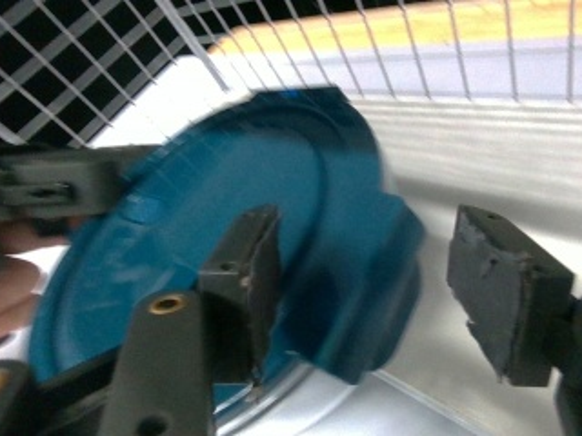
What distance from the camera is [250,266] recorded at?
0.234 ft

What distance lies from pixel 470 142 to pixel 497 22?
0.121 meters

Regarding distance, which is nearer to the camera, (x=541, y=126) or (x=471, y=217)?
(x=471, y=217)

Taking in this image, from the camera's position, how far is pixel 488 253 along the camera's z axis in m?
0.082

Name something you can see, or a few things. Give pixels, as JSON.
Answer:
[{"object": "lid", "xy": [197, 208]}]

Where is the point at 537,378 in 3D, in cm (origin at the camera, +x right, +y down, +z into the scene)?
(4.9, 3.2, 7.4)

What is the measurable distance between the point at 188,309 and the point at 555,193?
15.8cm

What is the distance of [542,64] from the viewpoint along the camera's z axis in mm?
208

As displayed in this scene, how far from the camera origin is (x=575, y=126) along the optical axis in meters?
0.171

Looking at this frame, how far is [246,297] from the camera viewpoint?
0.070 m

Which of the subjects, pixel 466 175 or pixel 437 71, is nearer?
pixel 466 175

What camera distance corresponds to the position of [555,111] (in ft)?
0.595

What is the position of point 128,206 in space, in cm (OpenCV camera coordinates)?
(-7.7, -0.6, 19.7)

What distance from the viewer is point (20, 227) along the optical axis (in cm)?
20.2

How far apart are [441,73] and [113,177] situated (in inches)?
7.91

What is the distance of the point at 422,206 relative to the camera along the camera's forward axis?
0.613 feet

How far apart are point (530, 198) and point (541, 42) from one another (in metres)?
0.124
